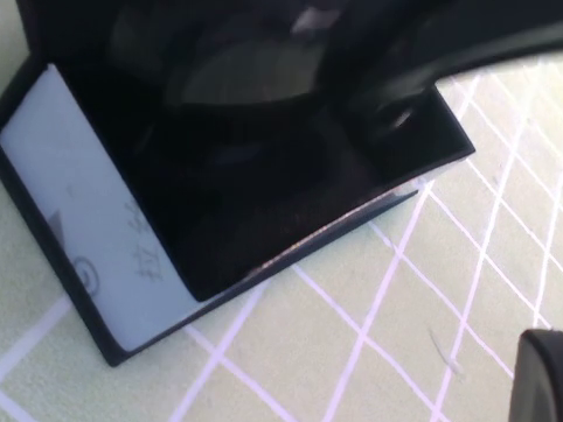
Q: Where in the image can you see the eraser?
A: can't see any eraser
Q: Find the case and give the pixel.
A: (74, 224)
